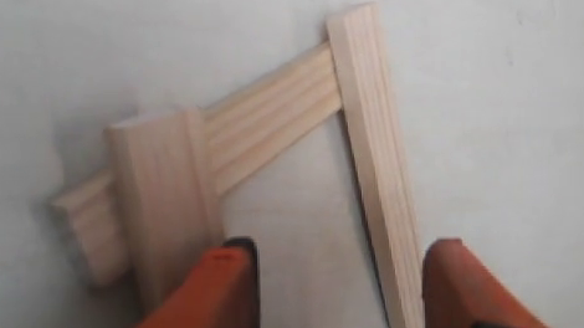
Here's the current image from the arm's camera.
> From the camera's view, a person staring at the side stick @ x=379, y=172 hears 'look at the cross stick @ x=270, y=116'. Which way do they turn, left or right?
1. left
2. right
1. left
> Suppose a caption reads 'the cross stick @ x=270, y=116 appears on the right side of the side stick @ x=379, y=172'. Is the caption correct?
1. yes
2. no
2. no
